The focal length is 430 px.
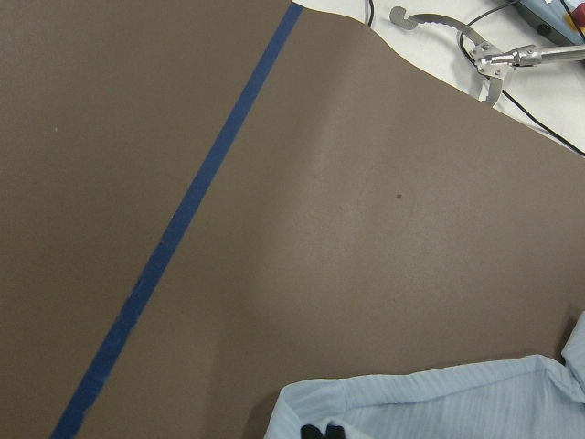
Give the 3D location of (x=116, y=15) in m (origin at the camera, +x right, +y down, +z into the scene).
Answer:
(-0.115, -0.135, 0.276)

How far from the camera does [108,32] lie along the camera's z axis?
270 millimetres

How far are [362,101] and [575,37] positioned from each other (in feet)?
1.379

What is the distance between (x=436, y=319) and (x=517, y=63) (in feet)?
1.239

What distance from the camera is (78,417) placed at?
7.67 inches

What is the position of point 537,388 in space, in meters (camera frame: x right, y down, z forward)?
(0.154, 0.104, 0.266)

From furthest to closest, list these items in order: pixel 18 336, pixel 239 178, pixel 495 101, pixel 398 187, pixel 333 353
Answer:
pixel 495 101 > pixel 398 187 > pixel 239 178 > pixel 333 353 > pixel 18 336

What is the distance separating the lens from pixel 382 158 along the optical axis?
29.5 cm

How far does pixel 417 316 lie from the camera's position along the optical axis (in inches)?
10.27

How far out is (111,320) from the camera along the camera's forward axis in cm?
21.3

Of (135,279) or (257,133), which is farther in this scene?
(257,133)

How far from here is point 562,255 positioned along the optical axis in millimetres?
310

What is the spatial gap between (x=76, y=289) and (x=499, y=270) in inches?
10.29

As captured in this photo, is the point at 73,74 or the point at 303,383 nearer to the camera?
the point at 303,383

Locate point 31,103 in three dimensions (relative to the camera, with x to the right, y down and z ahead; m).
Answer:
(-0.148, -0.067, 0.240)

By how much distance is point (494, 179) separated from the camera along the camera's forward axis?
0.317 m

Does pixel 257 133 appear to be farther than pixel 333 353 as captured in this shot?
Yes

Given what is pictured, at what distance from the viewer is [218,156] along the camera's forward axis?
261mm

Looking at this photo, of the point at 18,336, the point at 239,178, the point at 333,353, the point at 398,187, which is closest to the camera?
the point at 18,336

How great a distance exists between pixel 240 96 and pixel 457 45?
357mm

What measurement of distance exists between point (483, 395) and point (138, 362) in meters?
0.199

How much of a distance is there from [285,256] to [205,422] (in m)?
0.097

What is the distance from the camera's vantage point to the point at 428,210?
0.954ft
